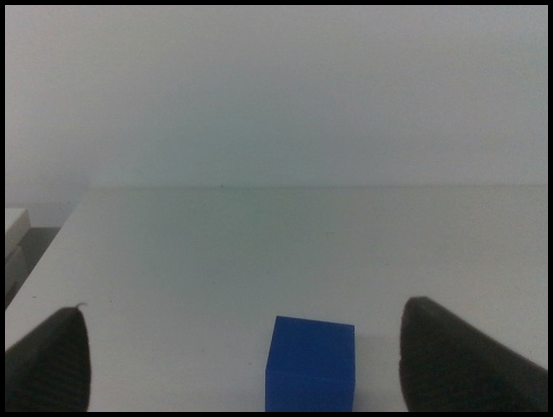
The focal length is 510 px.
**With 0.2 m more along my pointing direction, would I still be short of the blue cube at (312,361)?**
no

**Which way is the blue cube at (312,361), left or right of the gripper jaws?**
right

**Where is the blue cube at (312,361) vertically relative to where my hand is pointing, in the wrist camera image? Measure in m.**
down by 0.116

